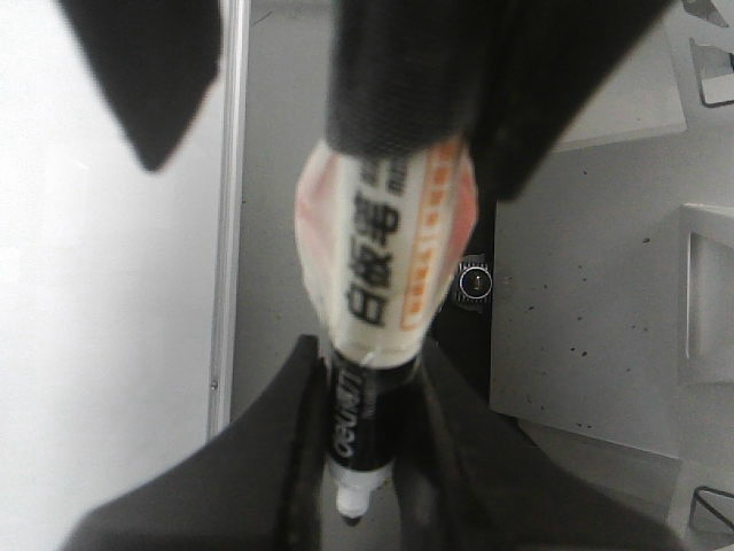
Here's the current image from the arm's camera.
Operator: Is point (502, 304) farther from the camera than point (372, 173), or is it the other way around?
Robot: point (502, 304)
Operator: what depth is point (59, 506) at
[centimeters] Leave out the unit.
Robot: 27.9
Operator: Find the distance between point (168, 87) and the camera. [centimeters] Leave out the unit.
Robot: 6.1
